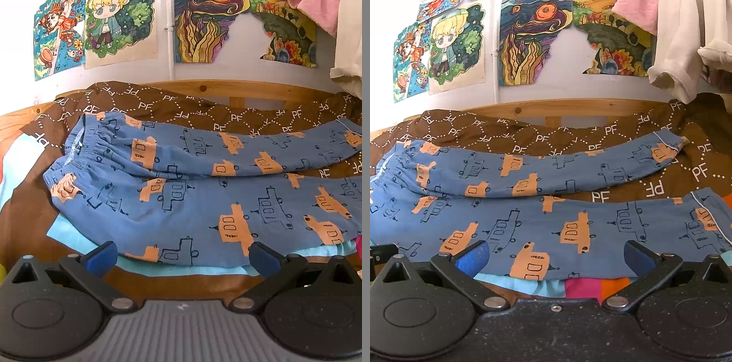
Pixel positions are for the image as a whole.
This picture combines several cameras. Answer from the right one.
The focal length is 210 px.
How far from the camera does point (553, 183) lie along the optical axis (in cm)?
35.2

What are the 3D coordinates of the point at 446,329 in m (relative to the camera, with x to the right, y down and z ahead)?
(-0.027, 0.037, 0.037)

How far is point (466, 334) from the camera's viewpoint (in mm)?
38

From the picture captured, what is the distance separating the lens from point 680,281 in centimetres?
6.6

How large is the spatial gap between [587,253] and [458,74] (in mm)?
777

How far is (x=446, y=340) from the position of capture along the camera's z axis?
3.3cm

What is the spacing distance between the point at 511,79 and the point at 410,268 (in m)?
0.714

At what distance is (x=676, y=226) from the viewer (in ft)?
0.710

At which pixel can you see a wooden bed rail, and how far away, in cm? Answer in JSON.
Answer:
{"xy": [567, 107], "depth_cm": 60.1}

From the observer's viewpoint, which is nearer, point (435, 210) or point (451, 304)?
point (451, 304)

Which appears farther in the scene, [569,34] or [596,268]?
[569,34]

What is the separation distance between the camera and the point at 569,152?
52.2 centimetres

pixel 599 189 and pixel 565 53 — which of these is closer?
pixel 599 189

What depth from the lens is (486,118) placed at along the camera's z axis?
0.579 metres

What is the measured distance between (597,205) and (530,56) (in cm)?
57.8

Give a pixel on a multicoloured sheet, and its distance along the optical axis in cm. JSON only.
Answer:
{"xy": [581, 287], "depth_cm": 17.1}

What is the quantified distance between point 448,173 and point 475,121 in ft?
0.794

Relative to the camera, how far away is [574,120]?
0.611 meters

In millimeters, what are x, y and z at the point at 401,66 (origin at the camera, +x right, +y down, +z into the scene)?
(-708, -552, 676)
